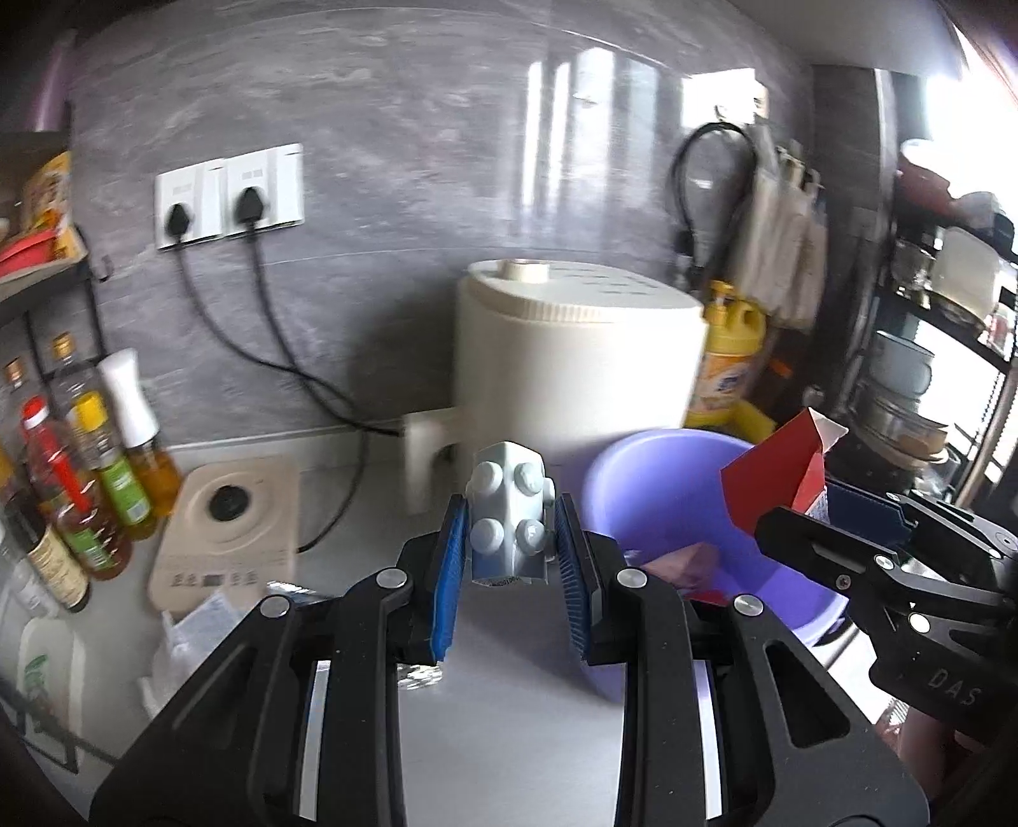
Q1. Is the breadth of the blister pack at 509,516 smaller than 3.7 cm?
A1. Yes.

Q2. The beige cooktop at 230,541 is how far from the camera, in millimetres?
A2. 307 mm.

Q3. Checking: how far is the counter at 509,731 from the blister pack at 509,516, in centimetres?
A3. 24 cm.

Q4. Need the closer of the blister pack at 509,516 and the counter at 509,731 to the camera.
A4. The blister pack.

